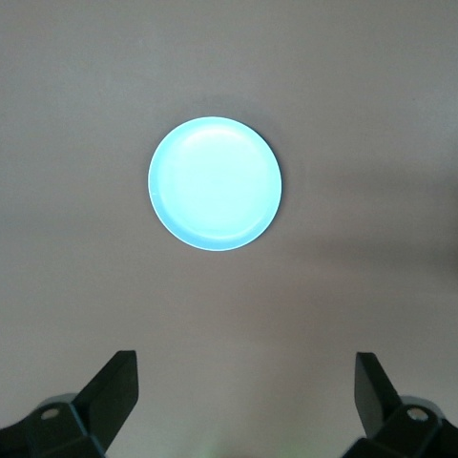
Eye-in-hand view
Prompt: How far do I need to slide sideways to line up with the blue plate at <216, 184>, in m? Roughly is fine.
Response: Left 0.06 metres

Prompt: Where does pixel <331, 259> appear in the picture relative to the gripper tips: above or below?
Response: Above

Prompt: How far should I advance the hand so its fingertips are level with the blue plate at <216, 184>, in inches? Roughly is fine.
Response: 14 inches

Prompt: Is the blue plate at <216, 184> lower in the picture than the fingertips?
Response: No

